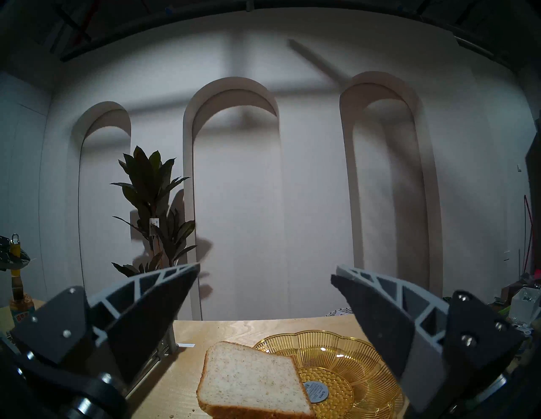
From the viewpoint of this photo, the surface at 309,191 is 1.573 meters away.
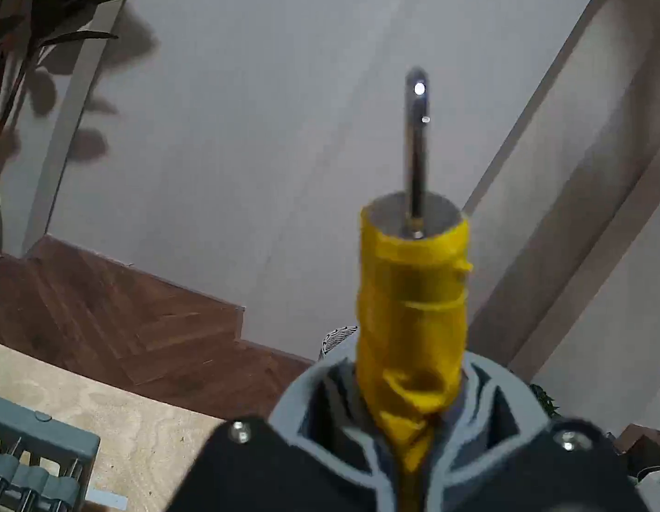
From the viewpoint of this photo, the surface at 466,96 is 1.374 meters away.
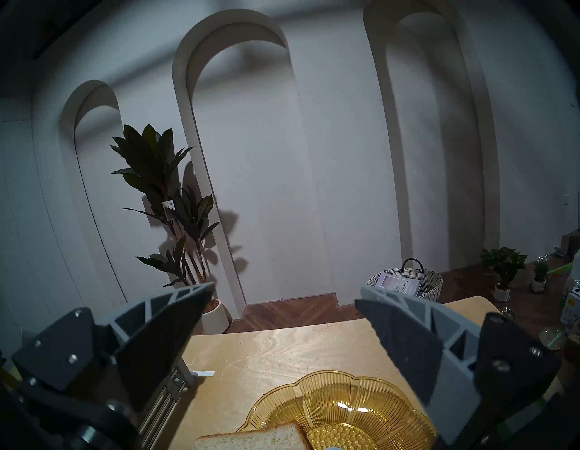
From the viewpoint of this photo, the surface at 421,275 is 1.195 meters away.
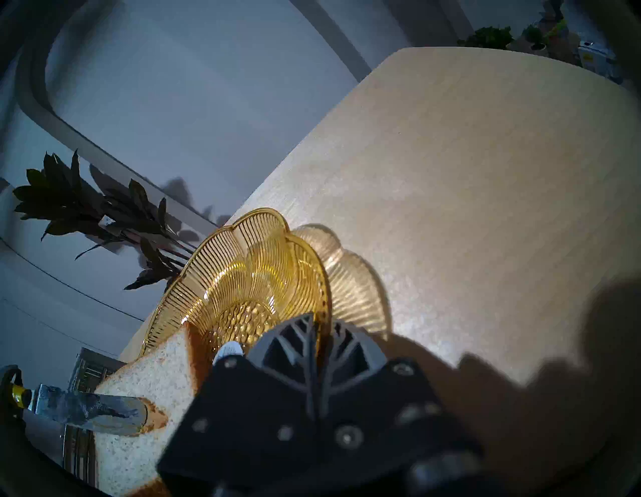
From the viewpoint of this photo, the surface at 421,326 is 0.097 meters away.
